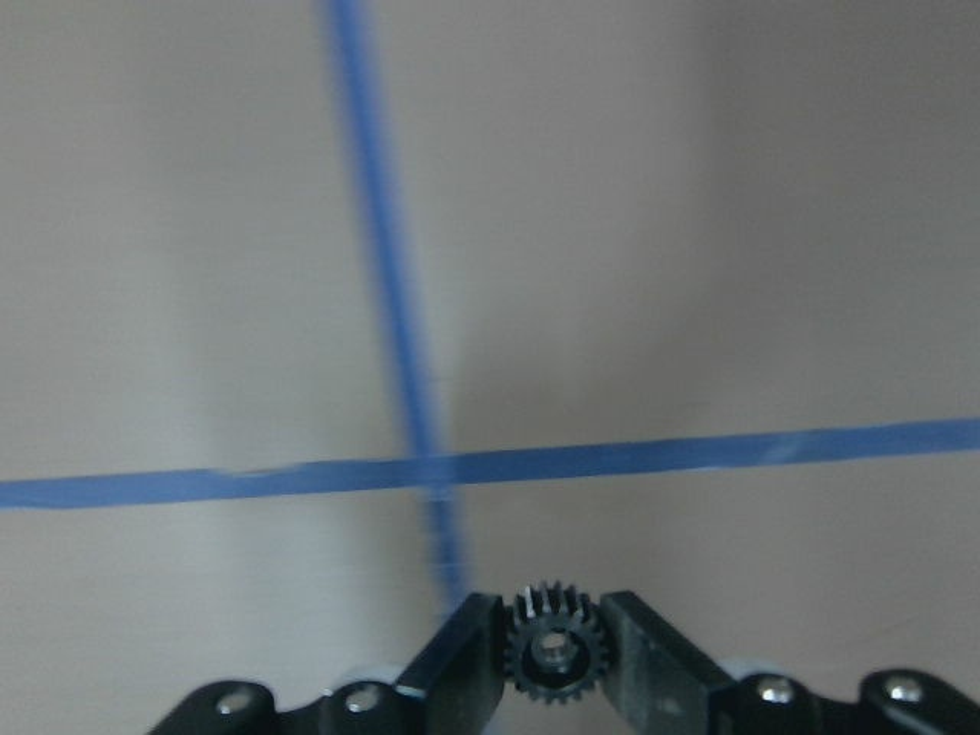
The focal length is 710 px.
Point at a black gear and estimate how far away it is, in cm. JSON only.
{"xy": [556, 654], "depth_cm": 13.9}
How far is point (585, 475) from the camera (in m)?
0.212
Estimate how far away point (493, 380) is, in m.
0.206
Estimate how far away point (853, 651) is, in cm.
22.1
